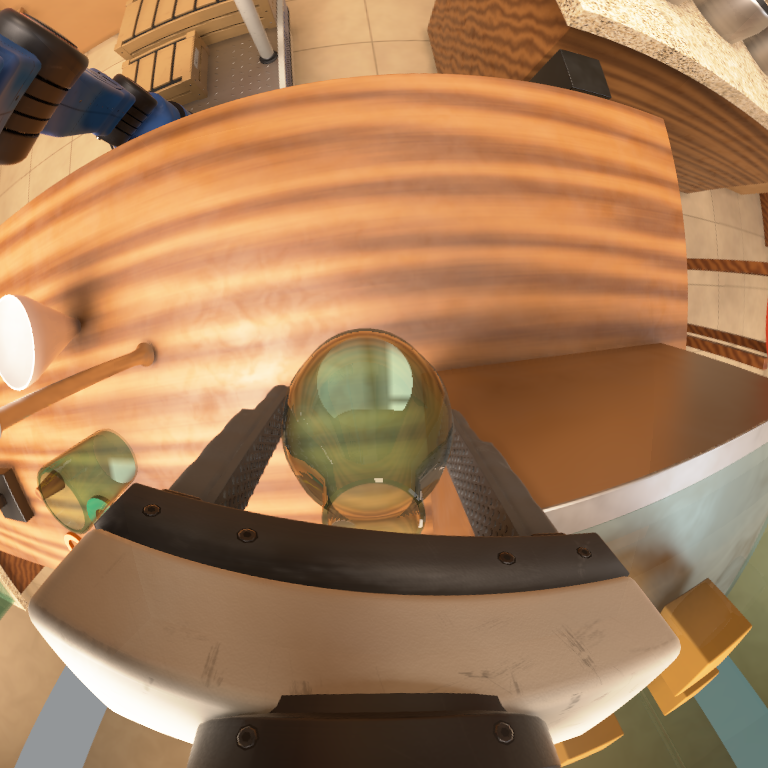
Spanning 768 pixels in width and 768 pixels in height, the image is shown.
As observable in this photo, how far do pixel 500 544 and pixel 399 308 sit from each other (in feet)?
0.990

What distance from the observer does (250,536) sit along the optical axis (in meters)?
0.064

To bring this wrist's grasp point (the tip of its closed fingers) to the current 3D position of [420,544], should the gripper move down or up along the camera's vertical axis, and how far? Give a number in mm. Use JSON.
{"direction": "down", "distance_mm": 17}

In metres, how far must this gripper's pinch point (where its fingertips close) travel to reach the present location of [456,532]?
0.137

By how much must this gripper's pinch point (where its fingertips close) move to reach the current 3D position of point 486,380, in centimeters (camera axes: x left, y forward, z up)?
(-10.9, 11.2, 2.3)

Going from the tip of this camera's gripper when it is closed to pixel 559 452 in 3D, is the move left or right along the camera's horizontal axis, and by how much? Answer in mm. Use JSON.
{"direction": "right", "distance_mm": 111}

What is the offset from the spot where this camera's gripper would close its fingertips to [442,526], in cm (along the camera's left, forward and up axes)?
(-7.3, 13.4, -13.2)

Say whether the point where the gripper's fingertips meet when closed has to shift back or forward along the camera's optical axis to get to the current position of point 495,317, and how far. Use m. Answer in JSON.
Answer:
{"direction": "forward", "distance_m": 0.153}

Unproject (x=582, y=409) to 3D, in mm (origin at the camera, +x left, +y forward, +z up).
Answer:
(-146, 224, -19)

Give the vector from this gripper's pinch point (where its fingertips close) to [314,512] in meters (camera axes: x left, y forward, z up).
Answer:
(0.079, 0.210, -0.146)

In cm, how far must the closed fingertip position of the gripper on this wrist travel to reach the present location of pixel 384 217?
22.4

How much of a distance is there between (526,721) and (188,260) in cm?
41.9

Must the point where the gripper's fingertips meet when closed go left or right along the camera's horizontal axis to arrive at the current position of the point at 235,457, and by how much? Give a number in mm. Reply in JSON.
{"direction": "left", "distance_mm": 42}

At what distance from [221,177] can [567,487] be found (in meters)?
0.411

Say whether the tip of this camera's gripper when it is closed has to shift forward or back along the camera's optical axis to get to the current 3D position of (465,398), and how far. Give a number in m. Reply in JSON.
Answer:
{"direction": "forward", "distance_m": 0.073}

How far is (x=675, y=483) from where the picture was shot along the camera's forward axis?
0.139 m

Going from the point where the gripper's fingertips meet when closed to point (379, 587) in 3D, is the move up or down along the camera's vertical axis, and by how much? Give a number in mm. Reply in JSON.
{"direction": "down", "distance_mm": 19}

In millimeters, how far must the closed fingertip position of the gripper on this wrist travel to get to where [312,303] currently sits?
184

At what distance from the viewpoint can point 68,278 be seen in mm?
308

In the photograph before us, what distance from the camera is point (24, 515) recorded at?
1.232 ft
